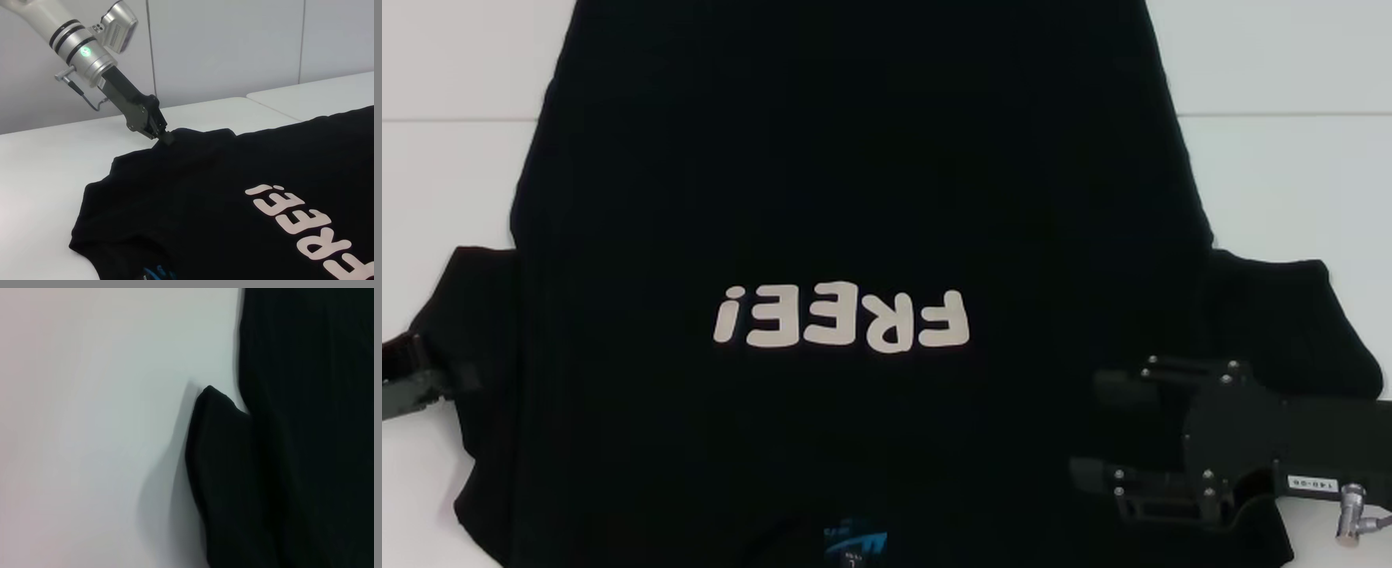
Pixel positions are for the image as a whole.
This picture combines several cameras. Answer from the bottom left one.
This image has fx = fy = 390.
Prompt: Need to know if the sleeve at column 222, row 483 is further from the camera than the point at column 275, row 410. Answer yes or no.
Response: no

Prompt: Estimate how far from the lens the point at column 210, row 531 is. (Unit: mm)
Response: 205 mm or so.

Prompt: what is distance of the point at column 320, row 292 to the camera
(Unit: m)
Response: I'd estimate 0.408 m.

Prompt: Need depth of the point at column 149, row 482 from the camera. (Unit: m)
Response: It's about 0.194 m away.

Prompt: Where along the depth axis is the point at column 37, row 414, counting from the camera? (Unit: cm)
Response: 17.1 cm.

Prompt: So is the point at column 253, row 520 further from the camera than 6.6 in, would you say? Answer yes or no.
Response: yes

